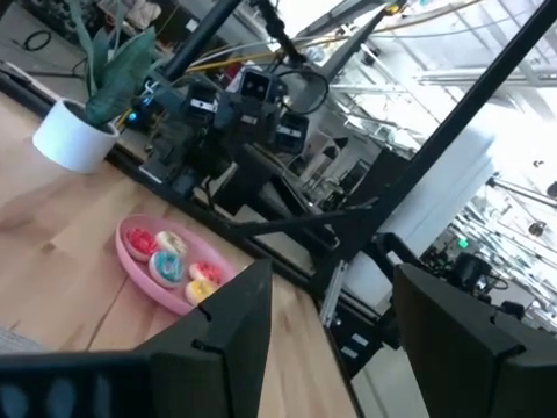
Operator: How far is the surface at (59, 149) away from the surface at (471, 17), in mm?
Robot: 3515 mm
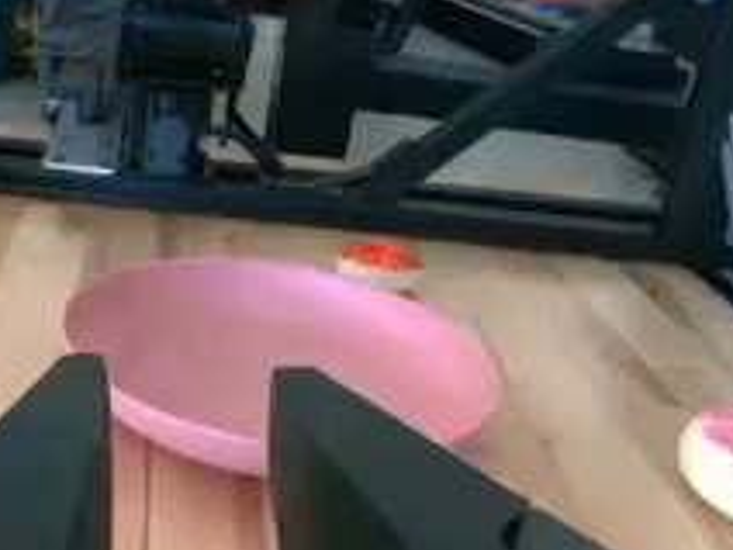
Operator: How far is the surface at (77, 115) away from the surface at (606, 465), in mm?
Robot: 352 mm
